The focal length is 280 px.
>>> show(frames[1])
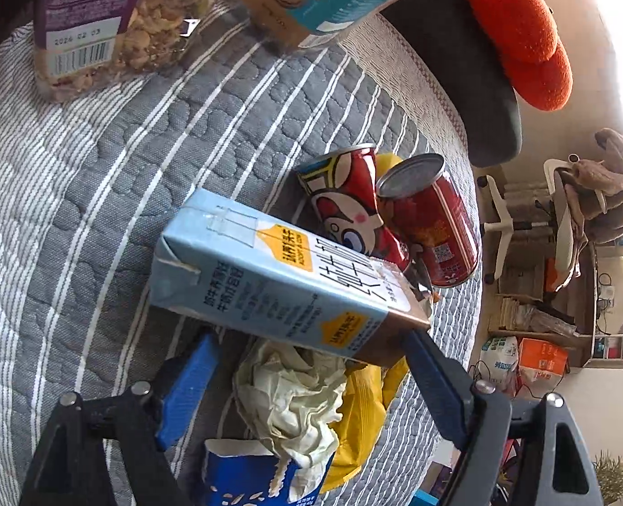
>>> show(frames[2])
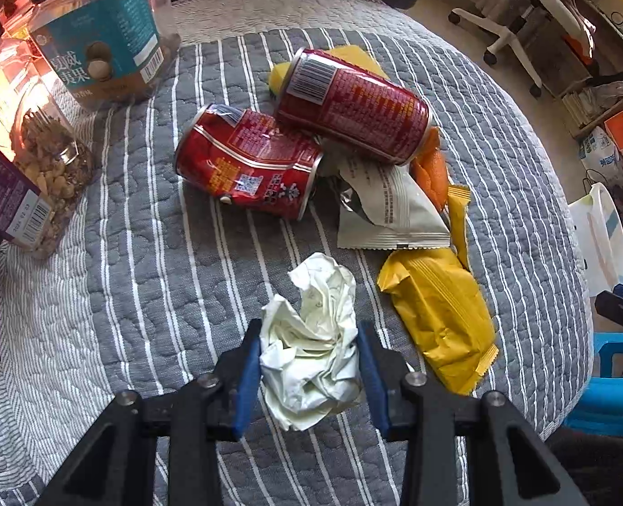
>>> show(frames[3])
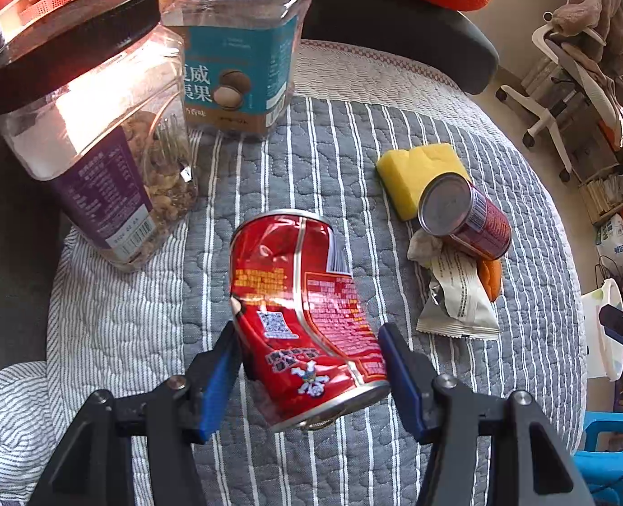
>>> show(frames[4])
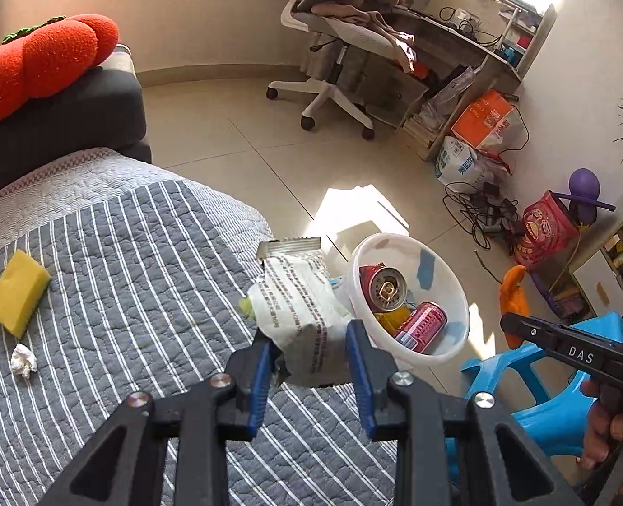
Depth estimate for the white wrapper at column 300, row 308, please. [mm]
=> 115
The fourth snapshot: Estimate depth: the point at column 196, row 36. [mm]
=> 956
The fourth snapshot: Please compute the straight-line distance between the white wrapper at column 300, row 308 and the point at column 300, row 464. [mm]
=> 173
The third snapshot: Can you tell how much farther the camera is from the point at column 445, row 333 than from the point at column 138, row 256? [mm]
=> 33
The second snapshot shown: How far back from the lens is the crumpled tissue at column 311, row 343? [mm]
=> 109
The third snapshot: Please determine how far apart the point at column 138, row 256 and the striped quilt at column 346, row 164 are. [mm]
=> 172
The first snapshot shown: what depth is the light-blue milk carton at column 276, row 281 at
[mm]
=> 90
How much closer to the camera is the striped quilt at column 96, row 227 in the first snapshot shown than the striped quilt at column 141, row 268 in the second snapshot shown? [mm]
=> 44
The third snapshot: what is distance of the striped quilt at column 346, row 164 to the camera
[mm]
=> 223
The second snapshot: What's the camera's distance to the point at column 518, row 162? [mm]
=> 227
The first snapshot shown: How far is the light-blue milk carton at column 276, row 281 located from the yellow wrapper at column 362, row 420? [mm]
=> 167
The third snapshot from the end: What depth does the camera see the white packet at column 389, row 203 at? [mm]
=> 155
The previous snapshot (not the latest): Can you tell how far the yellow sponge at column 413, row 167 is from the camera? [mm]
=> 208
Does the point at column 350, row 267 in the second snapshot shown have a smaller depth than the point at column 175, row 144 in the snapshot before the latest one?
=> No
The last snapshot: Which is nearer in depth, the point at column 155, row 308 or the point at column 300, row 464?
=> point at column 300, row 464
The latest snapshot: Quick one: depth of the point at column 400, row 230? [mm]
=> 869
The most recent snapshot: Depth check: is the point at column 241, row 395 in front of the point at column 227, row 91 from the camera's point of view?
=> Yes
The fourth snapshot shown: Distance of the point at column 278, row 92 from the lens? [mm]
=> 1241
